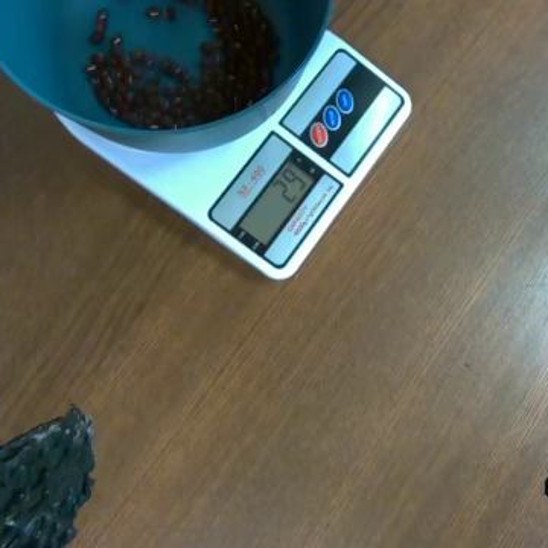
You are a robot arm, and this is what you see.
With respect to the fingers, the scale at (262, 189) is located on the left.
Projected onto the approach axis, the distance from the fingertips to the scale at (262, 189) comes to 22.3 centimetres.
